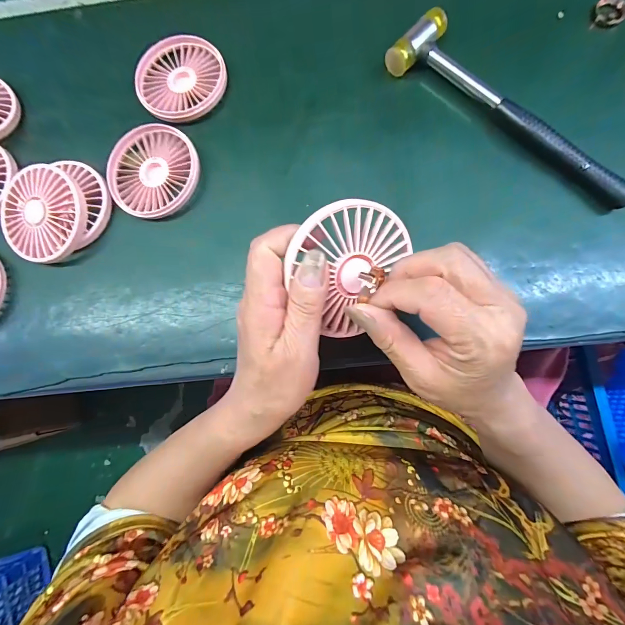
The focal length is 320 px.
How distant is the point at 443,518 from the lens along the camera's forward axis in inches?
7.58

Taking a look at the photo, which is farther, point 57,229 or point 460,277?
point 57,229

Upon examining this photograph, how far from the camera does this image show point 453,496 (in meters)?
0.205

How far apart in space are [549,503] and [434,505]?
4.25 inches

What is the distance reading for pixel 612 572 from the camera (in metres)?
0.203

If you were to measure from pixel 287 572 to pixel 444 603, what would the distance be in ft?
0.257

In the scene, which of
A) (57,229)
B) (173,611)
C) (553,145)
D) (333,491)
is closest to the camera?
(173,611)

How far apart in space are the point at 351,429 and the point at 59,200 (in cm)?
33.9

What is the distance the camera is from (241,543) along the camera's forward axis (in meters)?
0.180

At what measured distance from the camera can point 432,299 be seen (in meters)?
0.157

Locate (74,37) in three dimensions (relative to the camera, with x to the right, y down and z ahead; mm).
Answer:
(-253, -292, 341)

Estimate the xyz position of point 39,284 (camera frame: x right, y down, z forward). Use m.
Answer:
(-0.263, -0.027, 0.309)

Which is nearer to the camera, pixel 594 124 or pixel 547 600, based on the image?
pixel 547 600

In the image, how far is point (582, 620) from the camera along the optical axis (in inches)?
6.14

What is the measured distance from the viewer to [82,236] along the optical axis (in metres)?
0.298

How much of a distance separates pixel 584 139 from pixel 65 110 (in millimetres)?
518

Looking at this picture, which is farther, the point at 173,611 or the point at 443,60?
the point at 443,60

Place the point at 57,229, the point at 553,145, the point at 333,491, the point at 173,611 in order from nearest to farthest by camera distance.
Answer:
1. the point at 173,611
2. the point at 333,491
3. the point at 553,145
4. the point at 57,229

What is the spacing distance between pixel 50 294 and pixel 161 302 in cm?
11.2

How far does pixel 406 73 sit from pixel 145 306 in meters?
0.327

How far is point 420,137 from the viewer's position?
30.0cm

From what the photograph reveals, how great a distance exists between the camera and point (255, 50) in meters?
0.325

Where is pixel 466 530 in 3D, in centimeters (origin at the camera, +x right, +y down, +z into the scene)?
(8.9, 12.6, 18.6)
